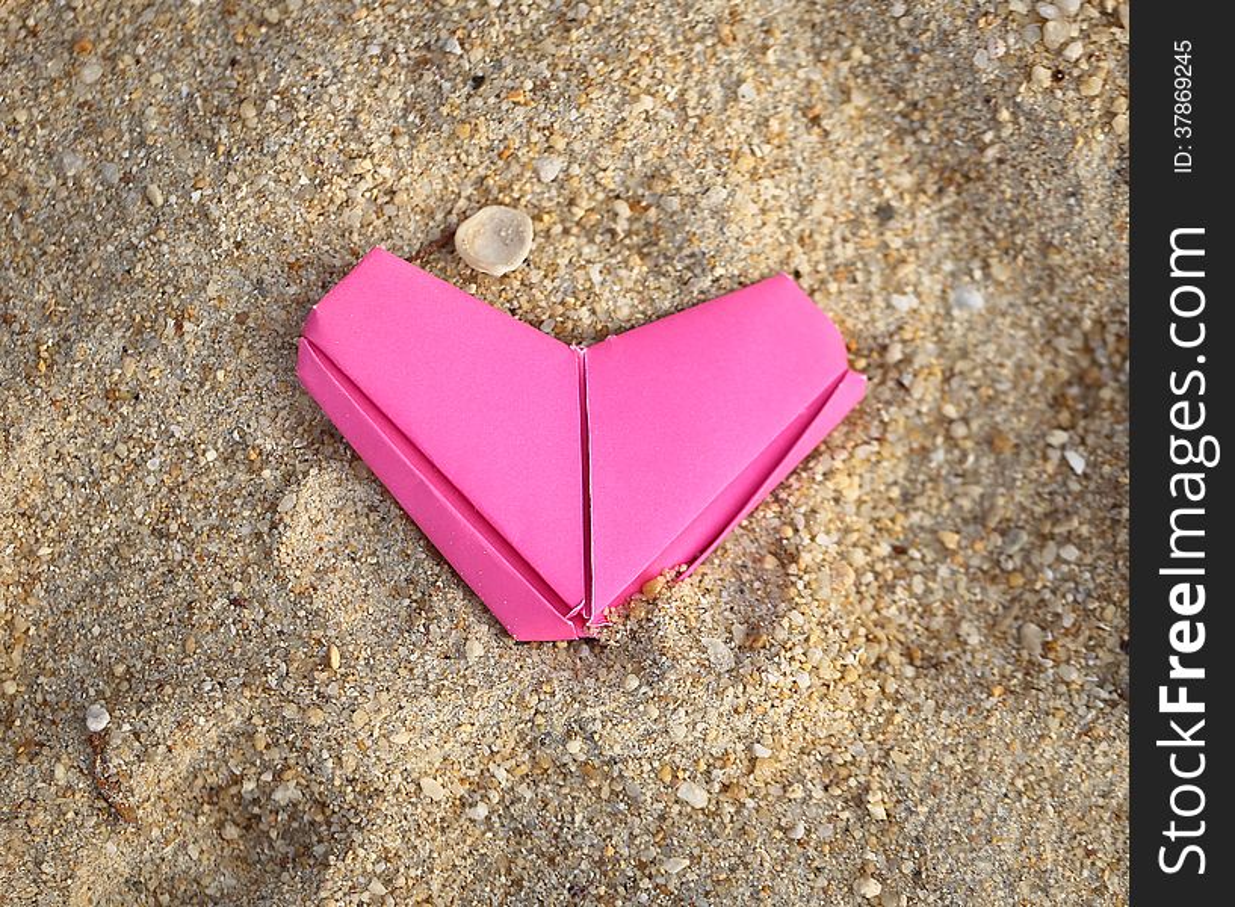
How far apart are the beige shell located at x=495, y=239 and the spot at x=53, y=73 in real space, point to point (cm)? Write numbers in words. six centimetres
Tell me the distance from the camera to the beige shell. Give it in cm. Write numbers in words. twenty-one centimetres
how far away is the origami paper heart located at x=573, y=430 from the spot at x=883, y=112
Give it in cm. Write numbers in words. six centimetres
